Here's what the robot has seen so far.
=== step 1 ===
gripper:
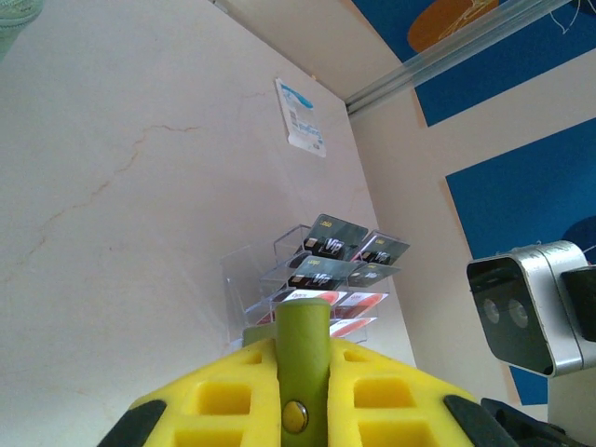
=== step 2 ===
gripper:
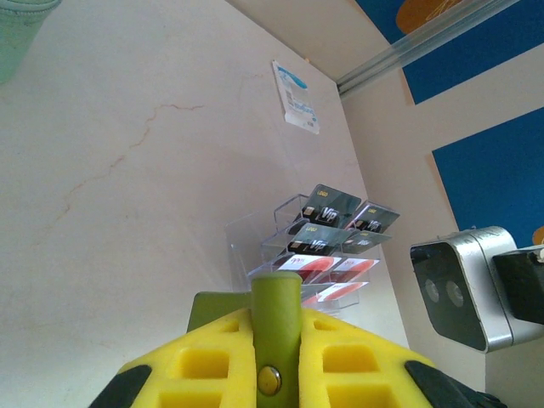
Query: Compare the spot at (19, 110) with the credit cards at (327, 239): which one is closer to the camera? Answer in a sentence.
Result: The spot at (19, 110) is closer.
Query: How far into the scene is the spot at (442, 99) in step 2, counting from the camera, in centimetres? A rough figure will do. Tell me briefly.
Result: 69 cm.
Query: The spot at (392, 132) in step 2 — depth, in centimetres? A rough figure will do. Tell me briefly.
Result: Somewhere near 74 cm.
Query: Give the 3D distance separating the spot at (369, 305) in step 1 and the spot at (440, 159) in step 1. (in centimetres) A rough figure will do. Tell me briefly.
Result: Close to 41 cm.
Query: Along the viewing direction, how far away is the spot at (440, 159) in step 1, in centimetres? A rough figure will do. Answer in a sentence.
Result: Its depth is about 72 cm.
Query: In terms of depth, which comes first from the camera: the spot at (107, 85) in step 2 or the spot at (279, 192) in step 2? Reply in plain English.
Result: The spot at (107, 85) in step 2, by the look of it.
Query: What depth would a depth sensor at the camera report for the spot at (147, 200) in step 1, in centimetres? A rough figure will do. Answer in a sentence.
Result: I'd say 31 cm.
